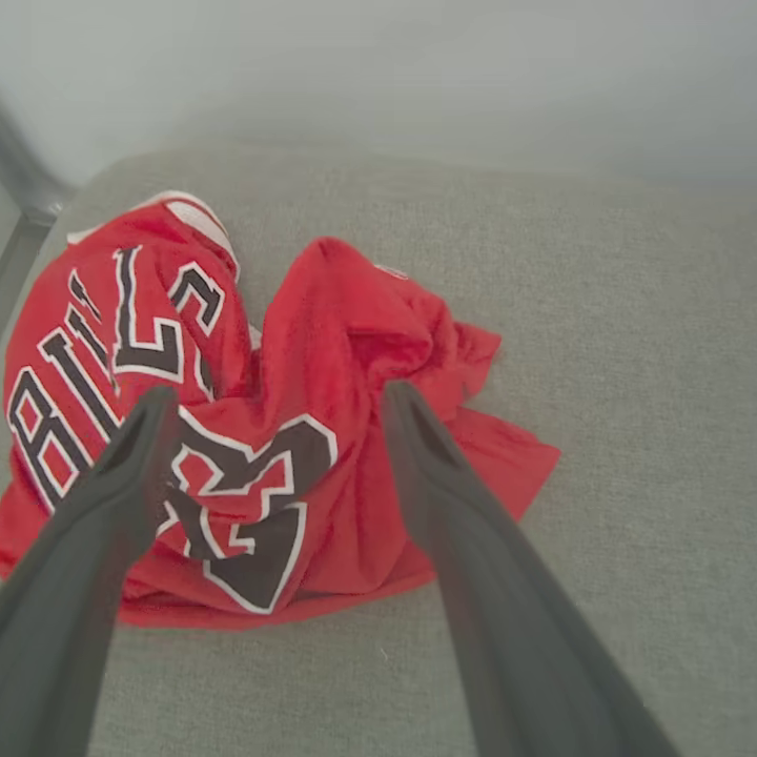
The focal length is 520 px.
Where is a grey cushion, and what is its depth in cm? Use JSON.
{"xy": [739, 364], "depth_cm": 26.3}
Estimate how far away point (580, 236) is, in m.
0.312
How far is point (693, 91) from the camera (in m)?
0.403
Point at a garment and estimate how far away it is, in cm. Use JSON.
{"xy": [281, 548], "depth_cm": 19.6}
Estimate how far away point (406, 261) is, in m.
0.303
